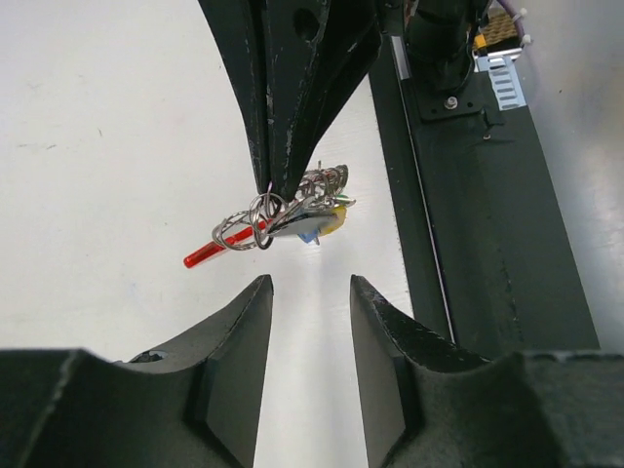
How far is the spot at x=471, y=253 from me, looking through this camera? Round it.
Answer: It's about 15 inches away.
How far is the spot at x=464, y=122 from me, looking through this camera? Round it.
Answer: It's about 17 inches away.
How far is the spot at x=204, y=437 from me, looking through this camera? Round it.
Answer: It's about 3 inches away.
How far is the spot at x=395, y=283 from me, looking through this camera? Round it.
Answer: It's about 16 inches away.
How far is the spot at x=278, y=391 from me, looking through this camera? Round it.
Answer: It's about 15 inches away.
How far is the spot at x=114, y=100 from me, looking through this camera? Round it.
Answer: It's about 19 inches away.
